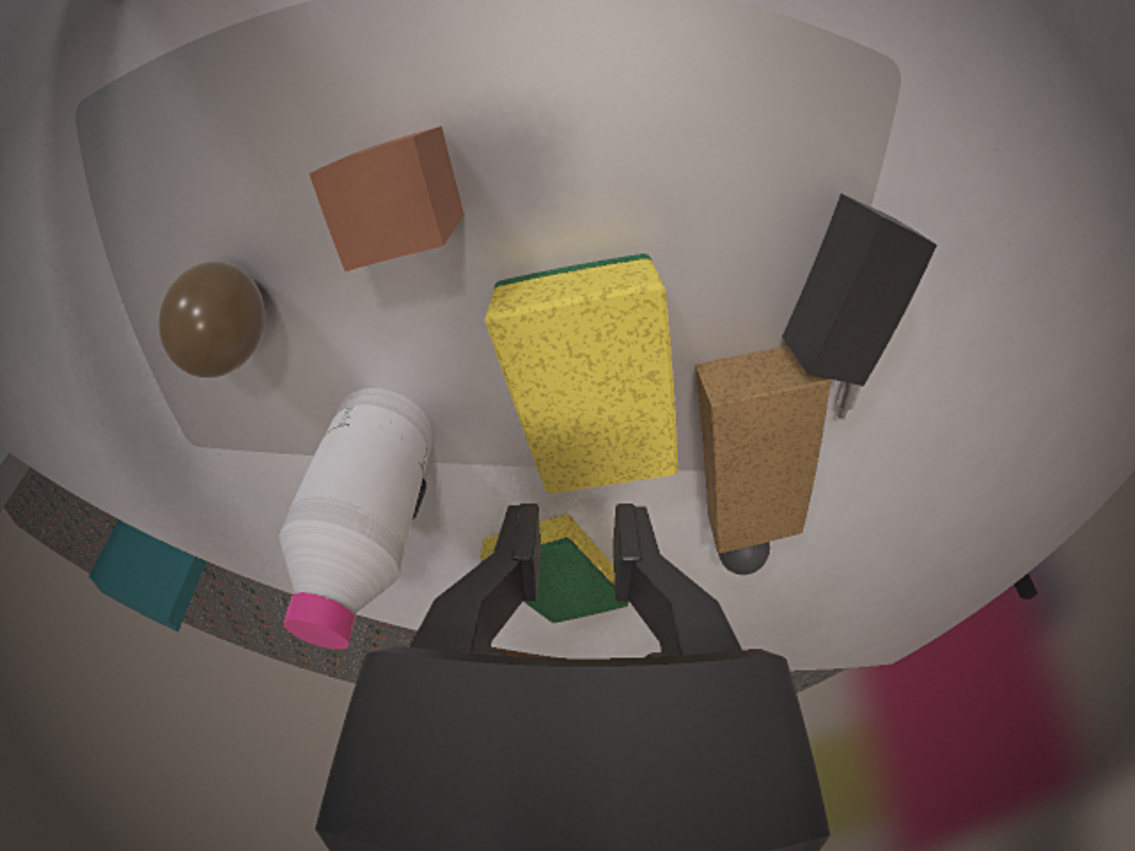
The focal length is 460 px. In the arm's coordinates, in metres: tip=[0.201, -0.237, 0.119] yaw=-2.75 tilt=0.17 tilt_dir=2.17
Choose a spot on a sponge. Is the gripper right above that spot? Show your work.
Sponge: pixel (589, 371)
Where the gripper would land: (572, 401)
Gap right in the image ≈ 0.007 m
Gap up in the image ≈ 0.017 m
Image right, in the arm's axes = (cos(yaw), sin(yaw)) = (cos(-2.75), sin(-2.75)) = (-0.924, -0.382)
Image up, in the arm's axes = (-sin(yaw), cos(yaw)) = (0.382, -0.924)
Move = gap right × image right + gap up × image up = 0.007 × (-0.924, -0.382) + 0.017 × (0.382, -0.924) = (0.000, -0.018) m
New position = tip + move = (0.201, -0.237) + (0.000, -0.018) = (0.201, -0.255) m
Distance to move = √(0.000² + (-0.018)²) = 0.018 m
Lined up (within 0.02 m)? 0.018 < 0.02, so yes
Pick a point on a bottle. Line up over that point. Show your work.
Bottle: pixel (353, 513)
Where the gripper would land: (572, 401)
Gap right in the image ≈ -0.095 m
Gap up in the image ≈ -0.019 m
Image right, in the arm's axes = (cos(yaw), sin(yaw)) = (cos(-2.75), sin(-2.75)) = (-0.924, -0.382)
Image up, in the arm's axes = (-sin(yaw), cos(yaw)) = (0.382, -0.924)
Move = gap right × image right + gap up × image up = -0.095 × (-0.924, -0.382) + (-0.019) × (0.382, -0.924) = (0.081, 0.054) m
New position = tip + move = (0.201, -0.237) + (0.081, 0.054) = (0.282, -0.183) m
Distance to move = √(0.081² + 0.054²) = 0.097 m
Lined up before the move (within 0.02 m)? 0.097 ≥ 0.02, so no
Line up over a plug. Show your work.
Plug: pixel (846, 399)
Where the gripper would land: (572, 401)
Gap right in the image ≈ 0.161 m
Gap up in the image ≈ -0.021 m
Image right, in the arm's axes = (cos(yaw), sin(yaw)) = (cos(-2.75), sin(-2.75)) = (-0.924, -0.382)
Image up, in the arm's axes = (-sin(yaw), cos(yaw)) = (0.382, -0.924)
Move = gap right × image right + gap up × image up = 0.161 × (-0.924, -0.382) + (-0.021) × (0.382, -0.924) = (-0.157, -0.042) m
New position = tip + move = (0.201, -0.237) + (-0.157, -0.042) = (0.044, -0.279) m
Distance to move = √((-0.157)² + (-0.042)²) = 0.163 m
Lined up before the move (within 0.02 m)? 0.163 ≥ 0.02, so no
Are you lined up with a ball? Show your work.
Ball: pixel (211, 320)
Where the gripper would land: (572, 401)
Gap right in the image ≈ -0.153 m
Gap up in the image ≈ 0.061 m
Image right, in the arm's axes = (cos(yaw), sin(yaw)) = (cos(-2.75), sin(-2.75)) = (-0.924, -0.382)
Image up, in the arm's axes = (-sin(yaw), cos(yaw)) = (0.382, -0.924)
Move = gap right × image right + gap up × image up = -0.153 × (-0.924, -0.382) + 0.061 × (0.382, -0.924) = (0.165, 0.002) m
New position = tip + move = (0.201, -0.237) + (0.165, 0.002) = (0.366, -0.235) m
Distance to move = √(0.165² + 0.002²) = 0.165 m
Lined up (within 0.02 m)? 0.165 ≥ 0.02, so no
